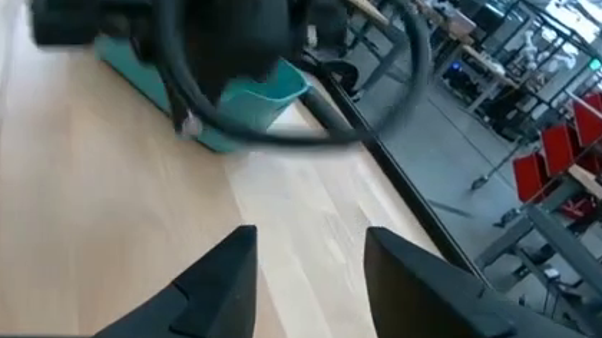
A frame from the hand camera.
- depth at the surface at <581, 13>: 4.881 metres.
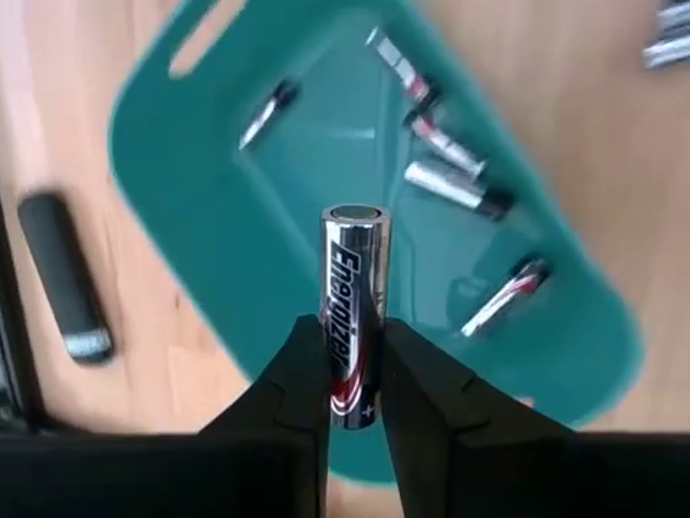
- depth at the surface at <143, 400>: 0.359 metres.
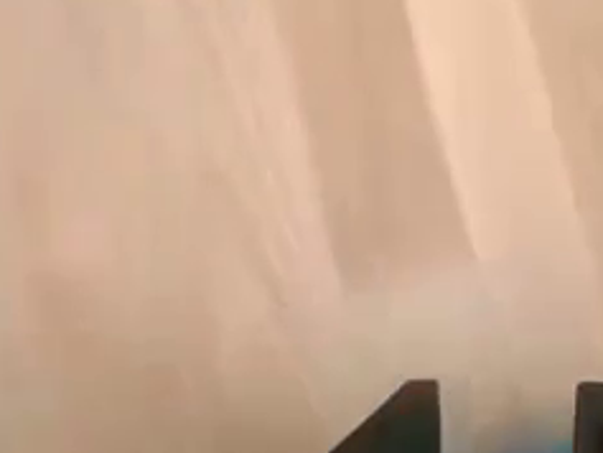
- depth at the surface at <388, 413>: 0.093 metres.
